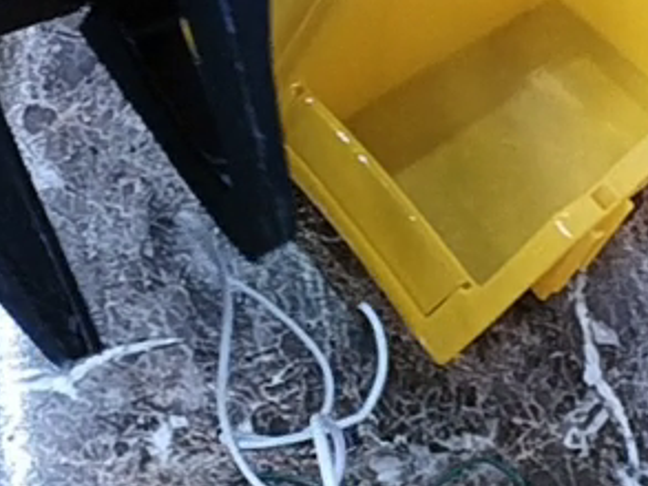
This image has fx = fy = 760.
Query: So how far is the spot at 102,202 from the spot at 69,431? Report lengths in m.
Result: 0.095 meters.
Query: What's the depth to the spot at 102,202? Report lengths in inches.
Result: 11.9 inches.
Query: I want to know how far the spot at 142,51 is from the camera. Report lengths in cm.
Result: 15.4 centimeters.
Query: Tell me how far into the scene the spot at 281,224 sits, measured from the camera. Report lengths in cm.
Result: 13.8 centimeters.
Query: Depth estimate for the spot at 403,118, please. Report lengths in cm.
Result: 31.3 centimeters.
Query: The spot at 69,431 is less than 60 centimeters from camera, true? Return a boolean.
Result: True
